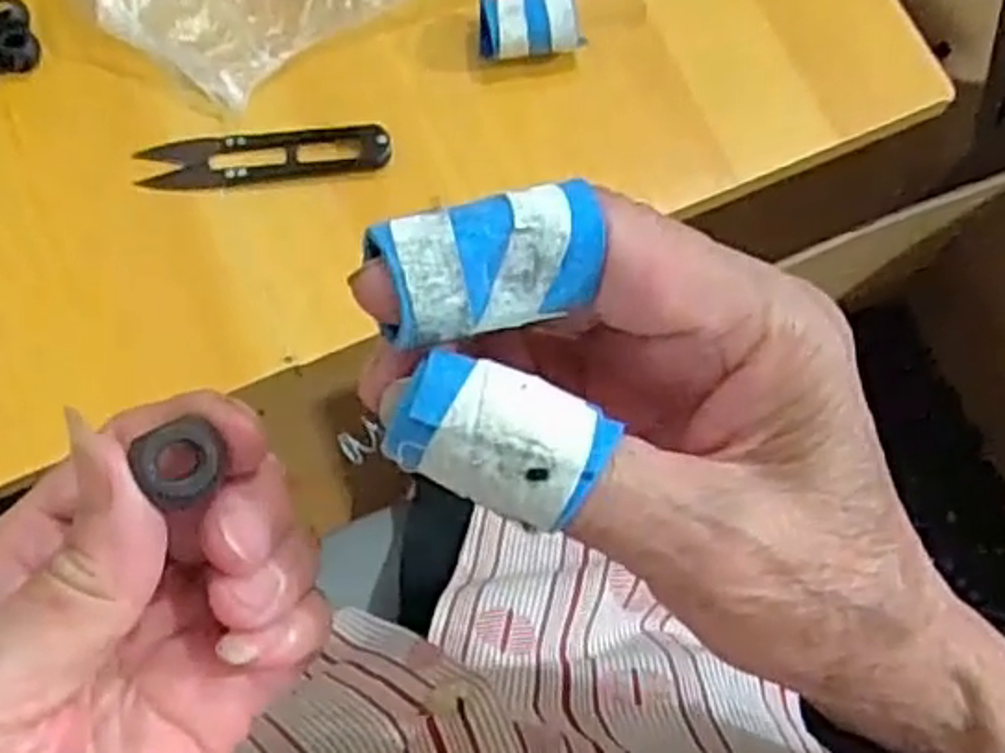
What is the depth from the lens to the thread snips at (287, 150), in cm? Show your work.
Opposite edges: (142, 179), (393, 153)
Actual size across the view ≈ 10.4 cm
Size in pixels = √((393 - 142)² + (179 - 153)²) = 252 px
Focal length ≈ 1040 px
Depth = focal length · actual size / size in pixels = 1040 · 10.4 / 252 = 42.9 cm
